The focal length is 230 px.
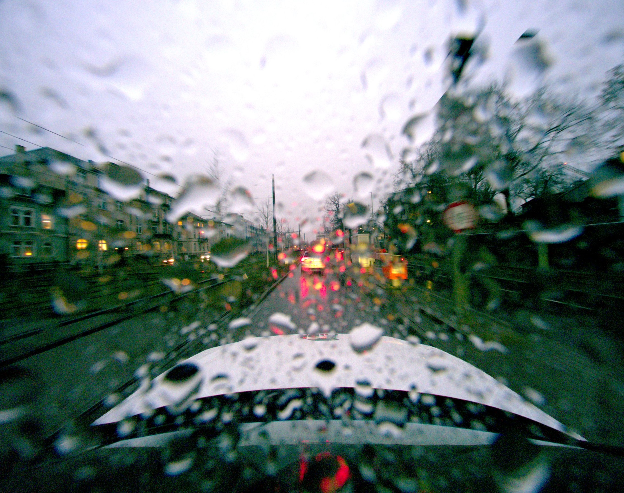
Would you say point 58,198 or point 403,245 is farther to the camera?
point 58,198

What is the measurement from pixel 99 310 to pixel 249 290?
153 inches

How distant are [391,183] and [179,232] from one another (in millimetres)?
79663

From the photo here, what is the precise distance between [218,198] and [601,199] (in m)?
39.9

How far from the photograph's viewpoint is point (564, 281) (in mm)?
8536

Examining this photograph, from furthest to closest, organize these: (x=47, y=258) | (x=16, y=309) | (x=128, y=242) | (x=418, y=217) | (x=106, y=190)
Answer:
(x=128, y=242) > (x=106, y=190) > (x=47, y=258) > (x=16, y=309) > (x=418, y=217)

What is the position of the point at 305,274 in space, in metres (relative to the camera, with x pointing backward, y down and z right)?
(-14.24, 1.77, -0.64)

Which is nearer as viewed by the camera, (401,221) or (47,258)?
(401,221)

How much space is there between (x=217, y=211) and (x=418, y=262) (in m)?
7.94

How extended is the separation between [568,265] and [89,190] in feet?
191

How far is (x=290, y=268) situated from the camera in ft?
56.0

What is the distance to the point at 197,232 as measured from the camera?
74.9 m

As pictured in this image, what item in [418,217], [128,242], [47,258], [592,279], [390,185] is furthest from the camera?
[128,242]

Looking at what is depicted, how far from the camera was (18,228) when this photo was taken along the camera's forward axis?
1131 inches

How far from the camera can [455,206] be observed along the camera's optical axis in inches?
164

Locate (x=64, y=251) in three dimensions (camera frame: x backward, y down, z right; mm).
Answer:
(-35011, 962, -37745)

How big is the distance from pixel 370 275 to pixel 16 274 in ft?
130

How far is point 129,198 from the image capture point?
4746cm

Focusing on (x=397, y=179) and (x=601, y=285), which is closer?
(x=397, y=179)

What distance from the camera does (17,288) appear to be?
41.6ft

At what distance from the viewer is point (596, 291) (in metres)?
6.90

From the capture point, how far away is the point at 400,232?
4.40 m

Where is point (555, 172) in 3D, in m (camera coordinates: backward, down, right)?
(-16.83, -5.19, 17.25)
